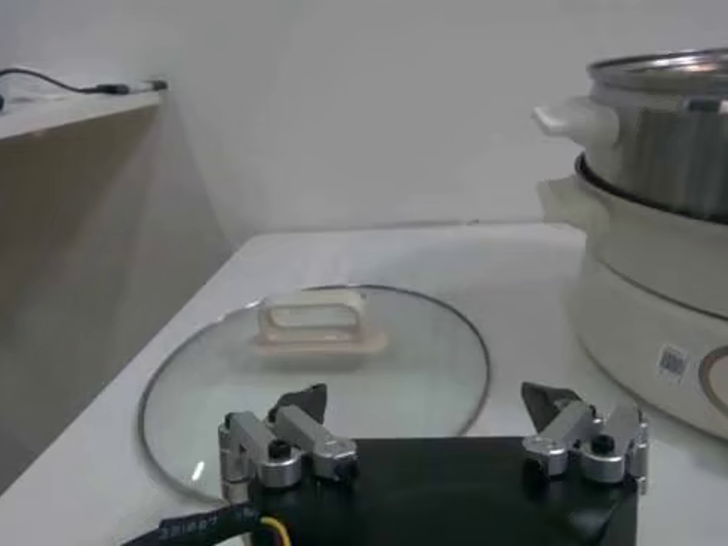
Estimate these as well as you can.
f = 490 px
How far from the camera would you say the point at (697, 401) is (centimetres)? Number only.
29
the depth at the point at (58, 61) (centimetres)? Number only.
67
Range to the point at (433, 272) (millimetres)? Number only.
558
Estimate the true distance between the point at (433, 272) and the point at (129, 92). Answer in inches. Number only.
17
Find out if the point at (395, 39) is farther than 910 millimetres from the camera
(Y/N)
N.
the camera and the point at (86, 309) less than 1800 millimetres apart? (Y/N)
Y.
